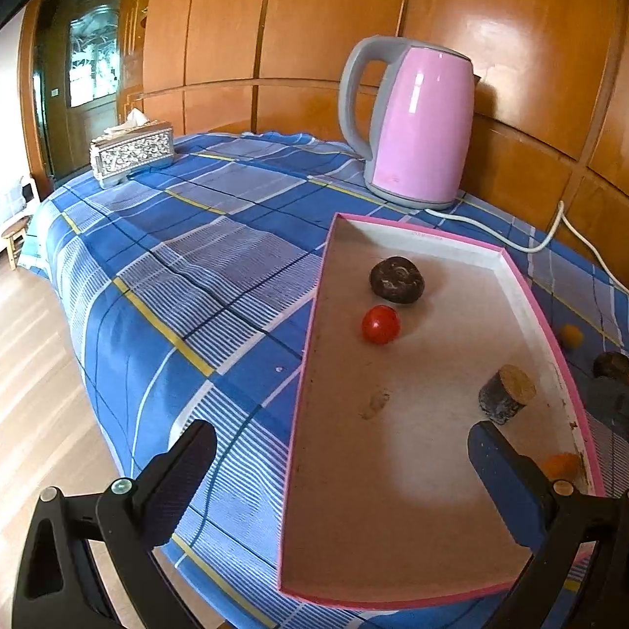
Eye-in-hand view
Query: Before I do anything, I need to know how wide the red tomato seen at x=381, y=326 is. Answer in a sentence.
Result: The span of the red tomato seen at x=381, y=326 from edge to edge is 2.6cm.
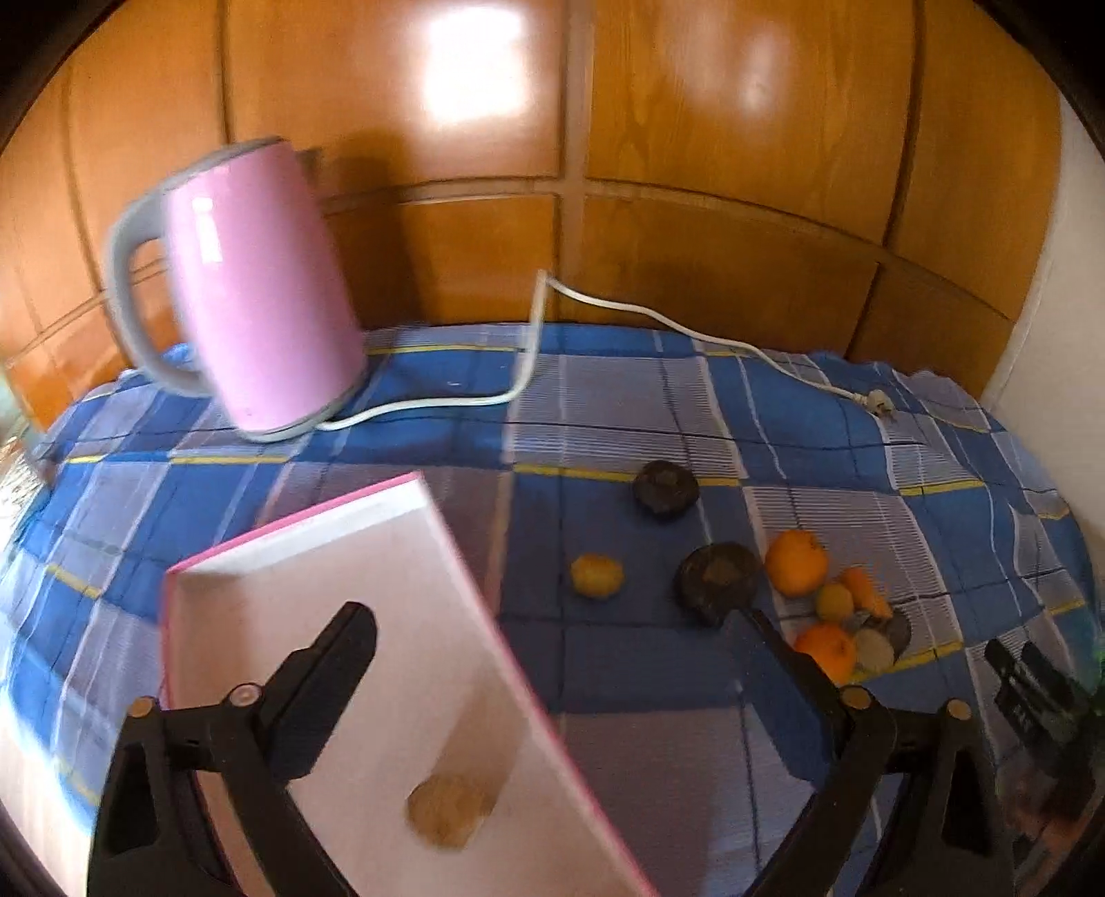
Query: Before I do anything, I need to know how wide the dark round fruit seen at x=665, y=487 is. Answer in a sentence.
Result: The span of the dark round fruit seen at x=665, y=487 from edge to edge is 3.9cm.
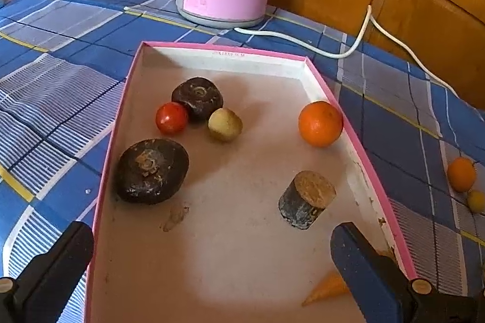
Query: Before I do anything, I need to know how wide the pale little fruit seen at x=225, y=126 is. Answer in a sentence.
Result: The span of the pale little fruit seen at x=225, y=126 from edge to edge is 2.6cm.
